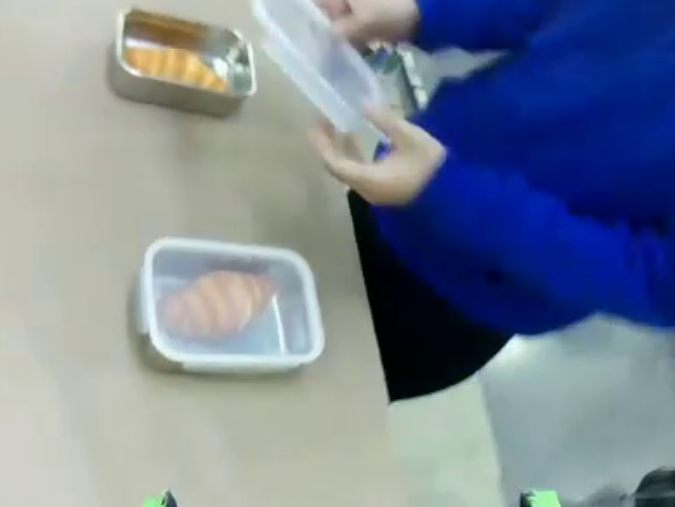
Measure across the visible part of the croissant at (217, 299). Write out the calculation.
Physical span ≈ 6.9 cm
Edges: (217, 271), (217, 337)
Span in pixels = 337 − 271 = 66 px
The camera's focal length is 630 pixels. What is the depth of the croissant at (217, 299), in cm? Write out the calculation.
Distance = focal length × physical span ÷ span in pixels = 630 × 6.9 ÷ 66 = 65.9 cm
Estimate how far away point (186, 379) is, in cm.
63.4
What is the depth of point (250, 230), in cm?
75.3
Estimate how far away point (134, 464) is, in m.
0.572
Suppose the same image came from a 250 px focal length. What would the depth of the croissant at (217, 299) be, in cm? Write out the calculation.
Distance = focal length × physical span ÷ span in pixels = 250 × 6.9 ÷ 66 = 26.1 cm
